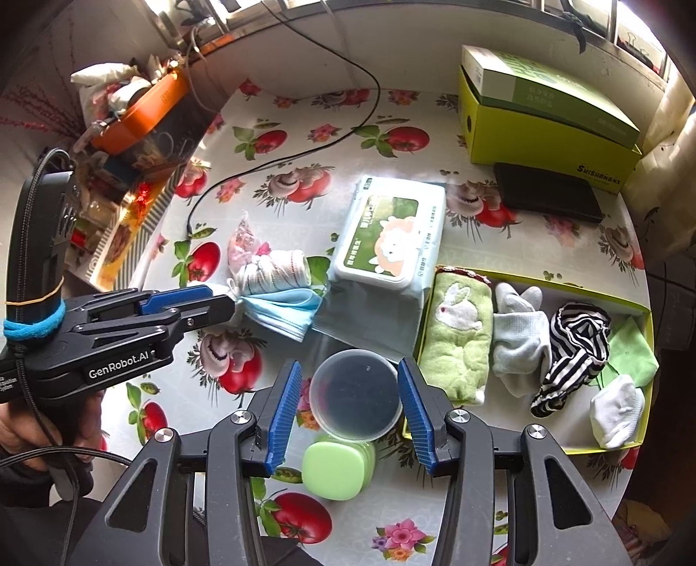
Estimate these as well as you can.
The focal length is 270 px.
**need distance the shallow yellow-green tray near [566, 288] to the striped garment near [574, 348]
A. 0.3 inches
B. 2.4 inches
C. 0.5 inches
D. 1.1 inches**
B. 2.4 inches

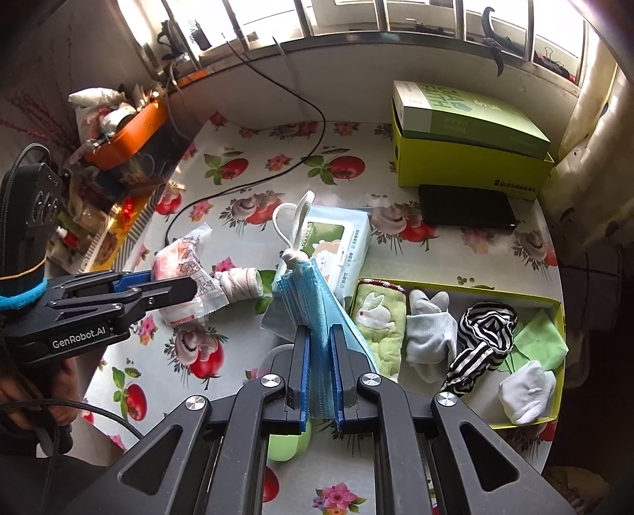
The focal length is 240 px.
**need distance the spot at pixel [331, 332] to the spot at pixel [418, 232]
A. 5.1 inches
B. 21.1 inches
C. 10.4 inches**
C. 10.4 inches

